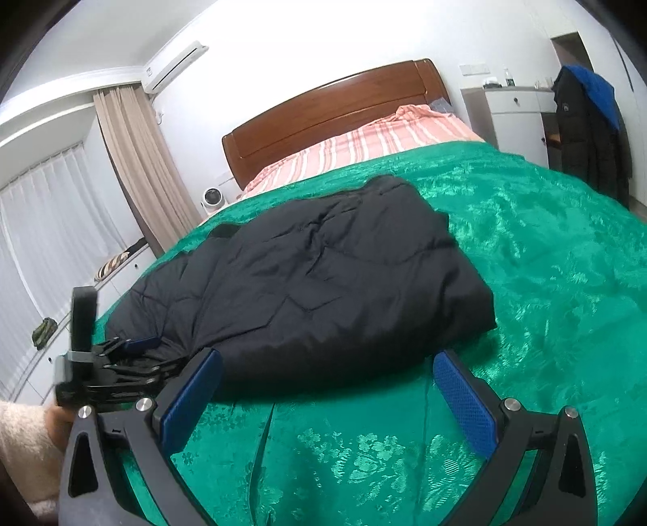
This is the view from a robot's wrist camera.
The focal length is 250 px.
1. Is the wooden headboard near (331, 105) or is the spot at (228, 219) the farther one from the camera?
The wooden headboard near (331, 105) sits farther back.
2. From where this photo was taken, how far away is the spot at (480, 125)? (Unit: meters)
The spot at (480, 125) sits about 1.313 m away.
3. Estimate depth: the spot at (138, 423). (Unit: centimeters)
The spot at (138, 423) sits about 5.2 cm away.
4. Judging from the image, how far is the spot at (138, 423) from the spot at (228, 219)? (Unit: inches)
Around 39.4 in.
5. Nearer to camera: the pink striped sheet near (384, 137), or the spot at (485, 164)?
the spot at (485, 164)
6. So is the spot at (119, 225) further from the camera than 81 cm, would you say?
Yes
